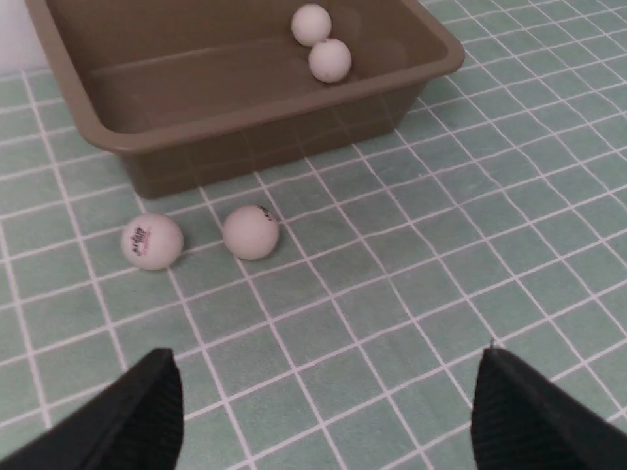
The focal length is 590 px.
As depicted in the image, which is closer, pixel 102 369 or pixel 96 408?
pixel 96 408

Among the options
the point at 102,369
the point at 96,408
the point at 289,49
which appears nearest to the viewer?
the point at 96,408

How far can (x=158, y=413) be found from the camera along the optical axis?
0.333 ft

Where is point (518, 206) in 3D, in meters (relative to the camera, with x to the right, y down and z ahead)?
(0.176, -0.024, 0.507)

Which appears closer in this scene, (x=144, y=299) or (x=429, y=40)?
(x=144, y=299)

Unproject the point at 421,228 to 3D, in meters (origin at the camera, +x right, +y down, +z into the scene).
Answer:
(0.087, -0.006, 0.474)

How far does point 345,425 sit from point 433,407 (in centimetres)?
6.1

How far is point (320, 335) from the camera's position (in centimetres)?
39.8

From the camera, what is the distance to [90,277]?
0.40 metres

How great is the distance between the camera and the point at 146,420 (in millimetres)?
96

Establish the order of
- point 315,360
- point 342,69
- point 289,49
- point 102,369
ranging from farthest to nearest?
point 289,49, point 342,69, point 315,360, point 102,369

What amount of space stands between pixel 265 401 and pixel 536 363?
19.2 cm

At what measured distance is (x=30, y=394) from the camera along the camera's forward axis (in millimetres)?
345

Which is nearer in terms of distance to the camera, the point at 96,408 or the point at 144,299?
the point at 96,408

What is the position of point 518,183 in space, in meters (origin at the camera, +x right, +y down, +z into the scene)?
(0.183, -0.046, 0.527)

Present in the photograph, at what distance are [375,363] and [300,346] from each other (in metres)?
0.05

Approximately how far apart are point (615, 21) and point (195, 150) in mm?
619

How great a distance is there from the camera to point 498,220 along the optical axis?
1.616 ft

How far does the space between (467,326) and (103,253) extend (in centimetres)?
26.3

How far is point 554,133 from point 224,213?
0.34 m

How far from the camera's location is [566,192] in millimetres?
528

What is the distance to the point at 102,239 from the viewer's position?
0.42m

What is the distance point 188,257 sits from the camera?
423mm
